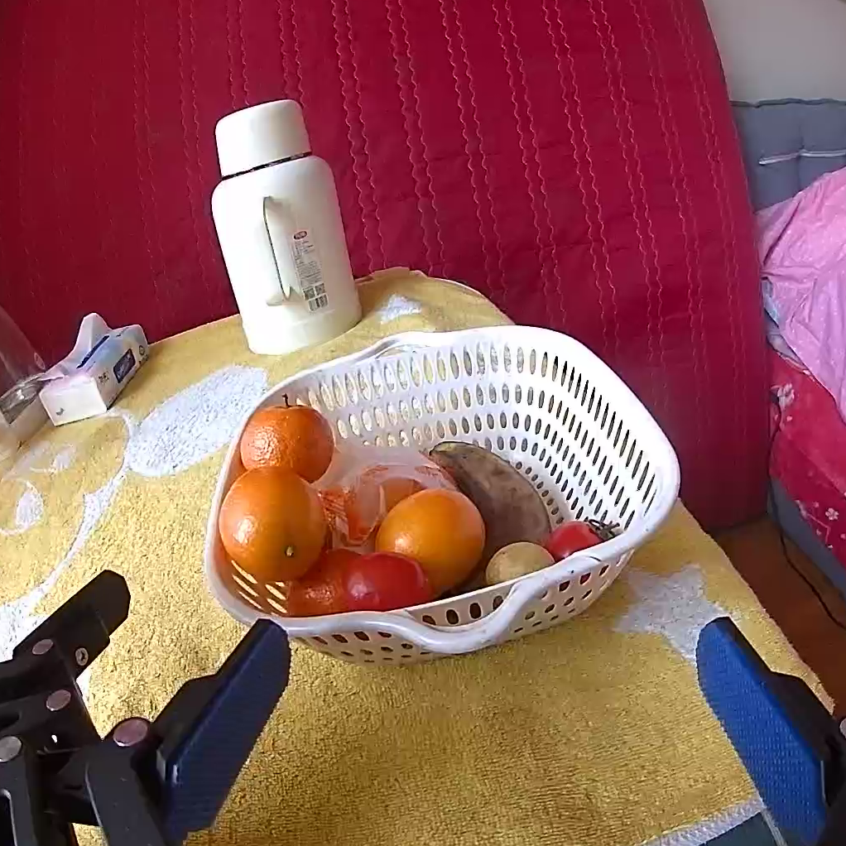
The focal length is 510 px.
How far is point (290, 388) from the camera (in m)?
0.241
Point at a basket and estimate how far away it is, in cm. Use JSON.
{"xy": [533, 396], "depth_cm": 26.4}
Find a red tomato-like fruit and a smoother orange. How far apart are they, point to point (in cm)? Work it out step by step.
Red tomato-like fruit: pixel (381, 580), depth ~ 14.7 cm
Smoother orange: pixel (436, 527), depth ~ 17.6 cm
Gap across the image ~ 1.9 cm
Depth gap = 17.6 - 14.7 = 2.9 cm
Distance = sqrt(gap across the image**2 + depth gap**2) = sqrt(1.9**2 + 2.9**2) = 3.5 cm
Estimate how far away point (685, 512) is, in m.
0.252
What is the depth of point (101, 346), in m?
0.435
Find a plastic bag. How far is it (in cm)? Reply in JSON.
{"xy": [367, 479], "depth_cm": 19.2}
